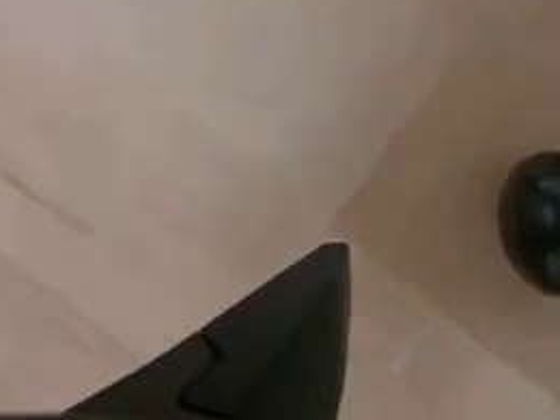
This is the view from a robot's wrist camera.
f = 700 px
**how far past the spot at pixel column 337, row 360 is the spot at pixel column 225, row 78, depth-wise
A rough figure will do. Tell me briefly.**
Looks like 5 cm.

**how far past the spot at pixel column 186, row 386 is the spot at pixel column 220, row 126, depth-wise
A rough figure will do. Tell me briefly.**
Looks like 8 cm.

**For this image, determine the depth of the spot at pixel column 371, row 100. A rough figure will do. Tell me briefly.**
Estimated at 14 cm.

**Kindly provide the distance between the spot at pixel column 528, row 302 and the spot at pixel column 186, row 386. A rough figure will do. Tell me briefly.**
roughly 9 cm

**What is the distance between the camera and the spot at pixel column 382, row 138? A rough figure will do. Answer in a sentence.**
The depth is 14 cm.

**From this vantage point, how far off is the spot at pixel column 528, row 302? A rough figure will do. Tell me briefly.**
Maybe 14 cm.

